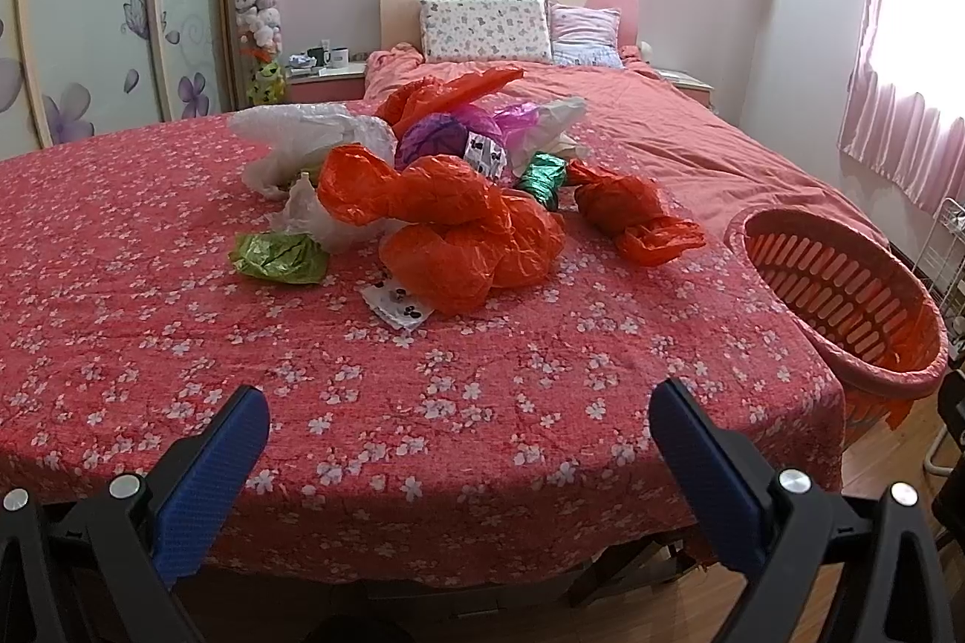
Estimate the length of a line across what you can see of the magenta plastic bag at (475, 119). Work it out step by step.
True size ≈ 4.2 cm
Opposite edges: (454, 109), (504, 134)
Apparent size = √((504 - 454)² + (134 - 109)²) = 56 px
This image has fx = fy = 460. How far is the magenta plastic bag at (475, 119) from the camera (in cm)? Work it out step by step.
Distance from the camera = focal length × true size / apparent size = 460 × 4.2 / 56 = 34.5 cm
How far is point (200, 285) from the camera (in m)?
0.275
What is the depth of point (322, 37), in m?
2.296
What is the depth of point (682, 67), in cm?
268.2
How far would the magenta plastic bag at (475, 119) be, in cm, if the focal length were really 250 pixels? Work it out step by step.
Distance from the camera = focal length × true size / apparent size = 250 × 4.2 / 56 = 18.8 cm
